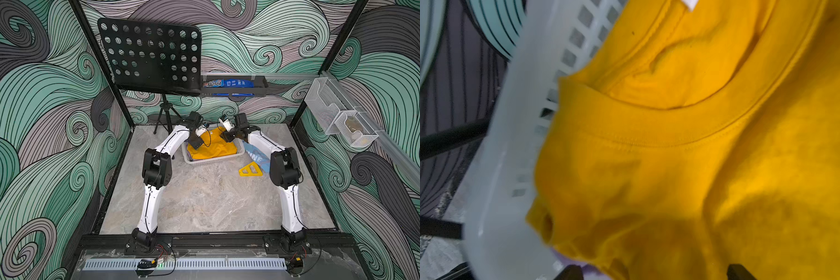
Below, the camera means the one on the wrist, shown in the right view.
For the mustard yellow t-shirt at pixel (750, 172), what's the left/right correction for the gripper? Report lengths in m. 0.056 metres to the right
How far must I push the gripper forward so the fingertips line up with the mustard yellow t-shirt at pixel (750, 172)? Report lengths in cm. 3.3 centimetres
